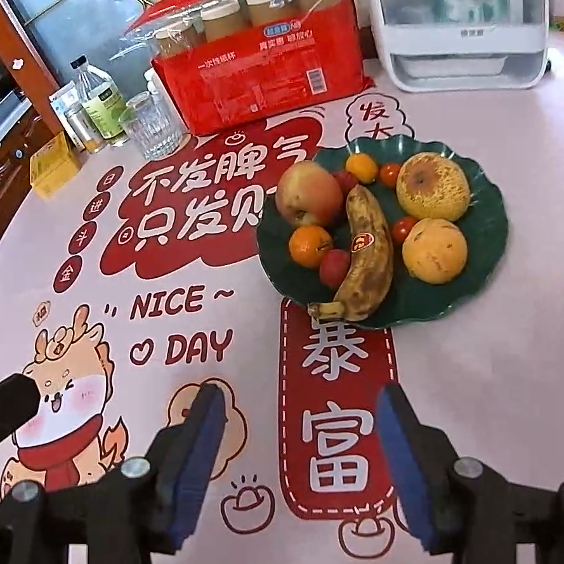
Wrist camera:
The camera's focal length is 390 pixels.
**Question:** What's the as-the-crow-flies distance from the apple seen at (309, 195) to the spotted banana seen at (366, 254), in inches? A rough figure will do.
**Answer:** 3 inches

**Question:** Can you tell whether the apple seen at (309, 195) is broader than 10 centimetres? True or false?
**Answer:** false

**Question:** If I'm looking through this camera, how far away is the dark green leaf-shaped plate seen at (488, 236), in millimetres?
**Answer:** 310 millimetres

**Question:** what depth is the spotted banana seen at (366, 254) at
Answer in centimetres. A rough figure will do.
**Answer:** 31 centimetres

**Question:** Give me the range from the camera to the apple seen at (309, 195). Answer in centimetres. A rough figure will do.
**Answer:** 34 centimetres

